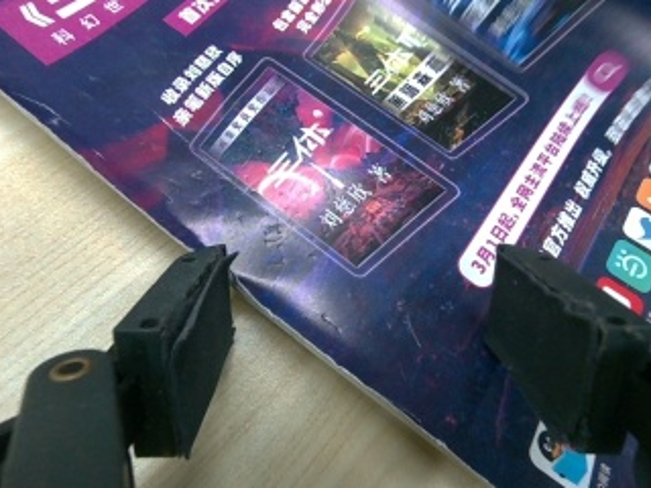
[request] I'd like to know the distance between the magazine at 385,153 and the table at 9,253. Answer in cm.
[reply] 9.6 cm
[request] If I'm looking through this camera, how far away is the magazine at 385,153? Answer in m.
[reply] 0.113 m
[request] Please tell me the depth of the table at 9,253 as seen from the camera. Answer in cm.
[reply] 10.7 cm
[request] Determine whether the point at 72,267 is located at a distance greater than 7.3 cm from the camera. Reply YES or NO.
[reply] YES
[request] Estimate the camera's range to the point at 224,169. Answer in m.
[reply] 0.103 m
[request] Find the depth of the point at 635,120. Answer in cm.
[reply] 13.5 cm
